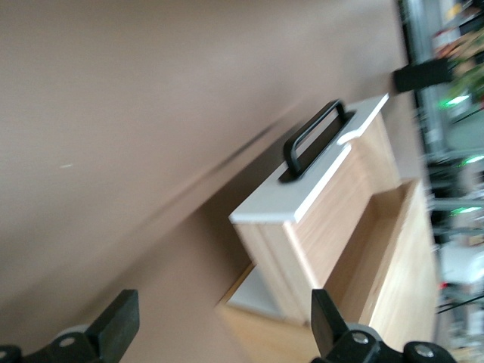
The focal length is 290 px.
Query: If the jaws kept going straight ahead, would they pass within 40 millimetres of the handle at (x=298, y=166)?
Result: No.
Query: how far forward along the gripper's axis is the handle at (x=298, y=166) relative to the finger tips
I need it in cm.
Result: Estimated 16 centimetres.
